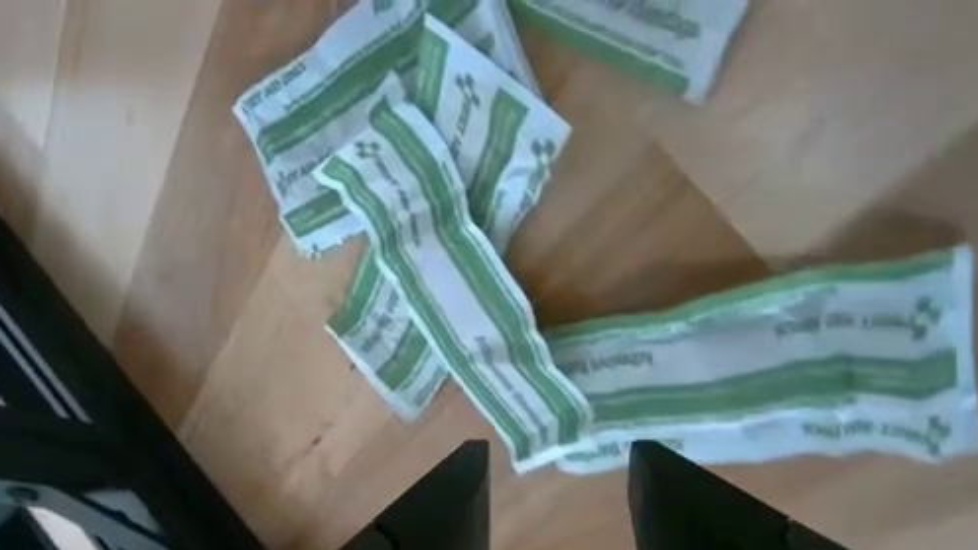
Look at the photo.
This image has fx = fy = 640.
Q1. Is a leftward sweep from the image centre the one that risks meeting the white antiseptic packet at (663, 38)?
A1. no

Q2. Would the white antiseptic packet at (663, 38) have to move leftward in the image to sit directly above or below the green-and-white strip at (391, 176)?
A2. yes

